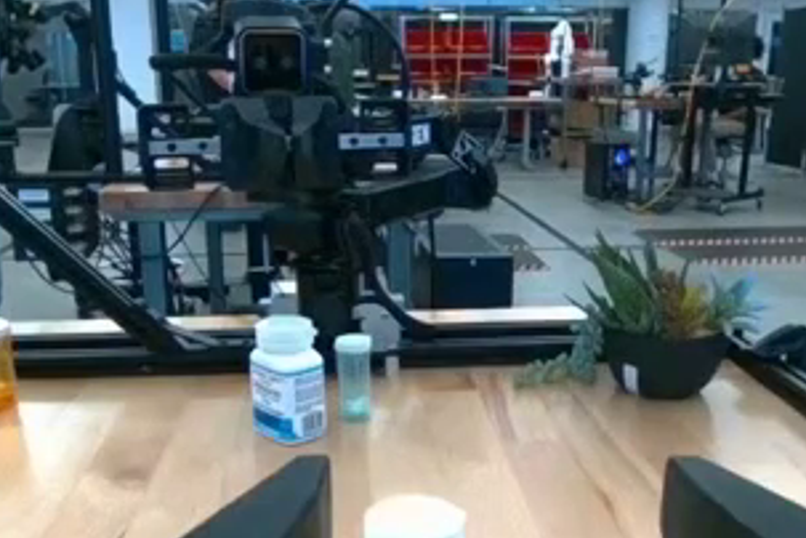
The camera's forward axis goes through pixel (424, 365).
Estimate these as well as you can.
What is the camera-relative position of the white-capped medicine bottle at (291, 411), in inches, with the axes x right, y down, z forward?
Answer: [-3.7, 1.4, 24.1]
